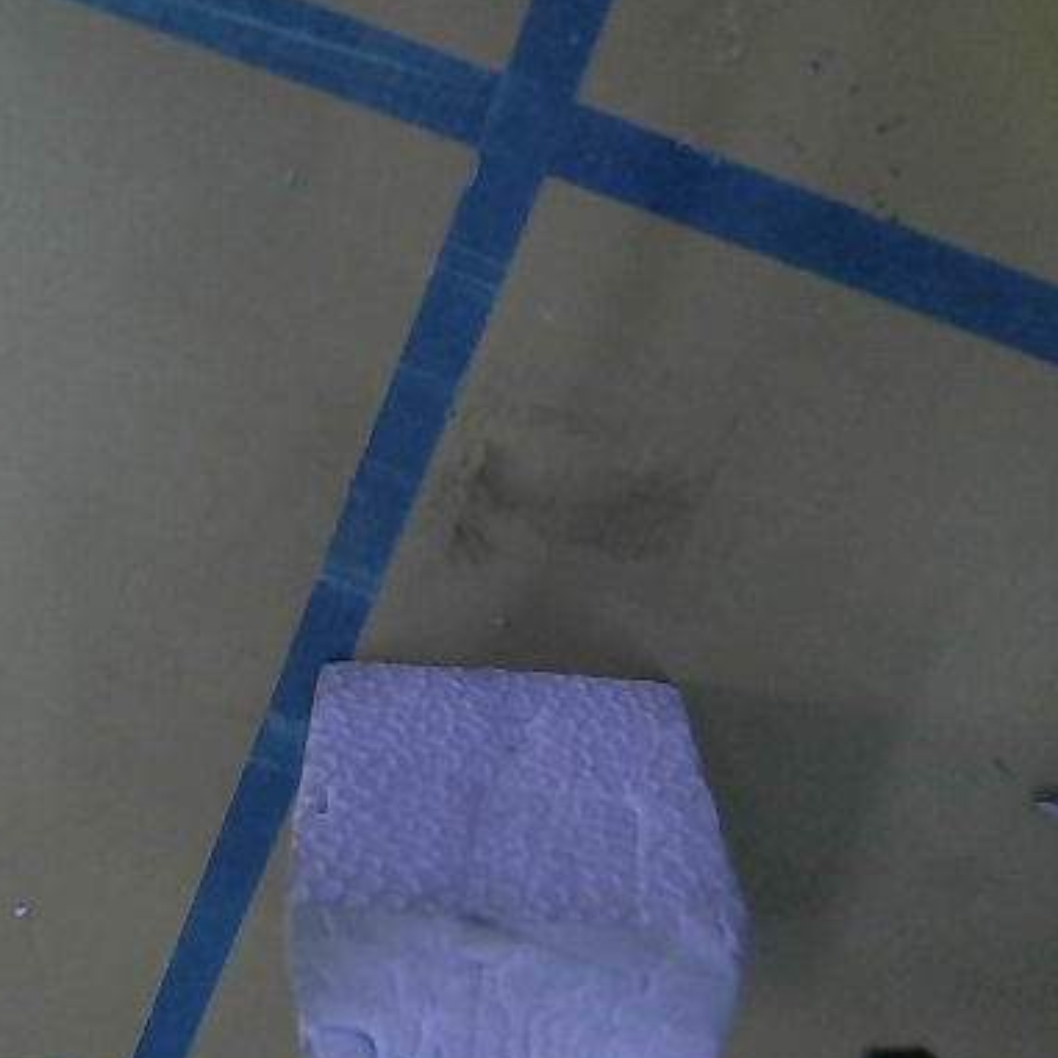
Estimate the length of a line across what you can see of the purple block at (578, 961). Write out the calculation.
Physical size ≈ 5.7 cm
Edges: (286, 939), (740, 974)
Size in the image = √((740 − 286)² + (974 − 939)²) = 455 px
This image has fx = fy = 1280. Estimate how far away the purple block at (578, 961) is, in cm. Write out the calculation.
Distance = focal length × physical size / size in the image = 1280 × 5.7 / 455 = 16.0 cm
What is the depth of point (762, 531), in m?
0.197
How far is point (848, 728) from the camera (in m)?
0.212
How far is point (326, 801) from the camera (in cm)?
17.6
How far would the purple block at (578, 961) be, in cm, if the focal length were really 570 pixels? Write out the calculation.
Distance = focal length × physical size / size in the image = 570 × 5.7 / 455 = 7.1 cm
